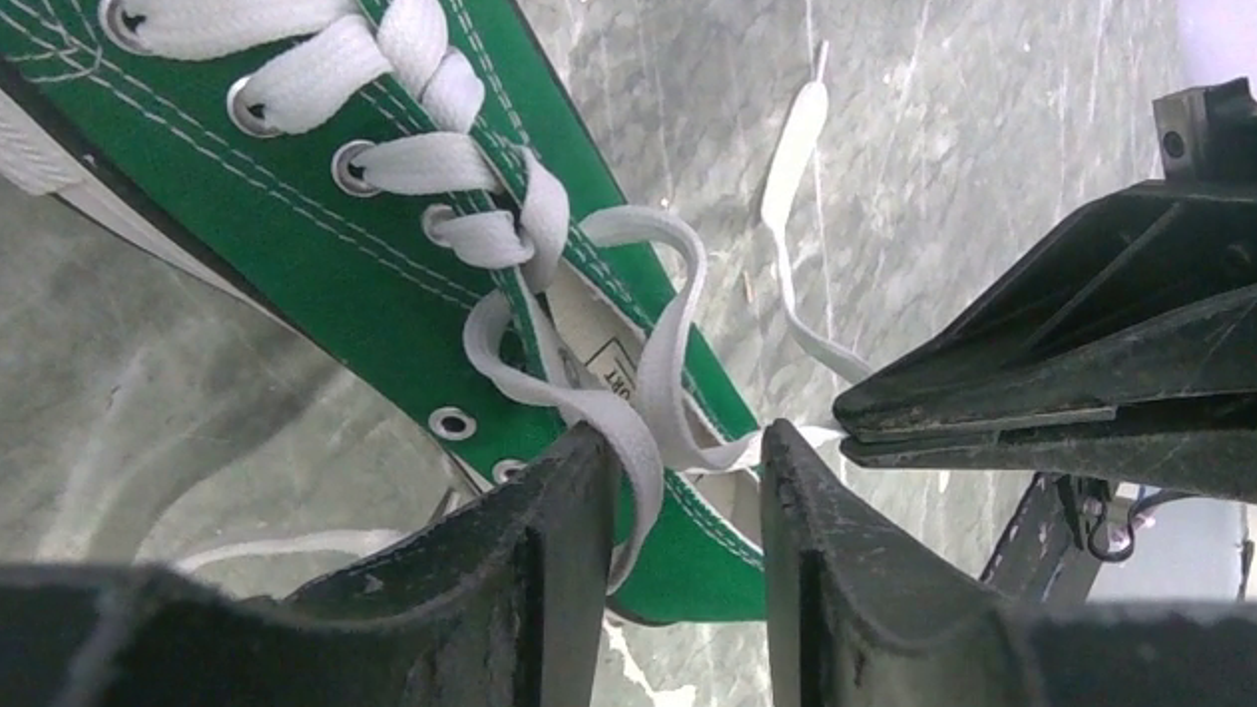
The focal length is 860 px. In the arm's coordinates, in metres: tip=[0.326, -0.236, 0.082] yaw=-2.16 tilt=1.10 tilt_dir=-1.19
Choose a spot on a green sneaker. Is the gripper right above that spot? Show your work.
Green sneaker: at (206, 28)
Going straight down, the gripper lands at: (687, 429)
Error right in the picture ≈ -0.066 m
Error up in the picture ≈ 0.059 m
Picture right, in the arm's axes = (cos(yaw), sin(yaw)) = (cos(-2.16), sin(-2.16)) = (-0.556, -0.831)
Picture up, in the arm's axes = (-sin(yaw), cos(yaw)) = (0.831, -0.556)
Move = error right × picture right + error up × picture up = -0.066 × (-0.556, -0.831) + 0.059 × (0.831, -0.556) = (0.086, 0.022) m
Goal = tip + move = (0.326, -0.236) + (0.086, 0.022) = (0.412, -0.214) m
Length of the move = √(0.086² + 0.022²) = 0.089 m
Lined up (within 0.02 m)? 0.089 ≥ 0.02, so no
